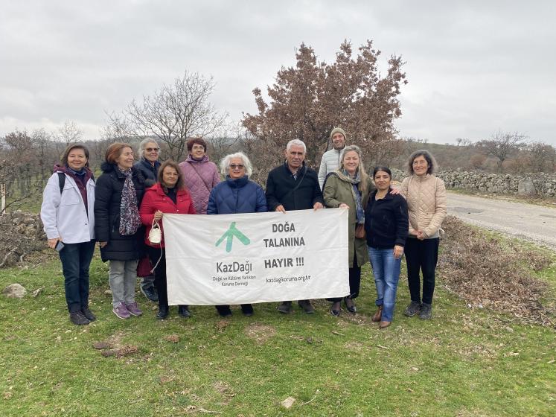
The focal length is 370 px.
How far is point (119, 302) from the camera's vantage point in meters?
5.05

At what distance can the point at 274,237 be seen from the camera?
5020mm

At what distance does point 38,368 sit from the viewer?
3.83 meters

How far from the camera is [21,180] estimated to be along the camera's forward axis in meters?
21.6

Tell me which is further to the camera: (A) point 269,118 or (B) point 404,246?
(A) point 269,118

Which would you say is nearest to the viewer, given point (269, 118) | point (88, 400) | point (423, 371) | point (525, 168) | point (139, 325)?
point (88, 400)

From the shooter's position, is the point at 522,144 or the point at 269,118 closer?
the point at 269,118

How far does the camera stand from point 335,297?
5193mm

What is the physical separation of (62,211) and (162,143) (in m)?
14.2

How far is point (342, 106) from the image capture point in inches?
411

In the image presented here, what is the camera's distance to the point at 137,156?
20.0 feet

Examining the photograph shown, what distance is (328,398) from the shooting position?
347 cm

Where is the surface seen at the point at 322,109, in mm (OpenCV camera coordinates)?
(1209, -2680, 10025)

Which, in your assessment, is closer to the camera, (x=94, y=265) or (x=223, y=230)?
(x=223, y=230)

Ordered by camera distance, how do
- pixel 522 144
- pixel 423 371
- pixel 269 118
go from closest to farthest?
pixel 423 371 → pixel 269 118 → pixel 522 144

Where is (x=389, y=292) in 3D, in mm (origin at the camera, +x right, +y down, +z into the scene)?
(1495, 1121, 4968)

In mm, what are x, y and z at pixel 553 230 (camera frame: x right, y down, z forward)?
(8413, 669, 11424)

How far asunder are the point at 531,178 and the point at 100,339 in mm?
23551

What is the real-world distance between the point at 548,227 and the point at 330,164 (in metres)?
9.52

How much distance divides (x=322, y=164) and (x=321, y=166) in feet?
0.10

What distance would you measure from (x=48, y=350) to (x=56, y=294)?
5.75 ft

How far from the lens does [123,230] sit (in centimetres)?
460

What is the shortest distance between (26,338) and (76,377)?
130 centimetres
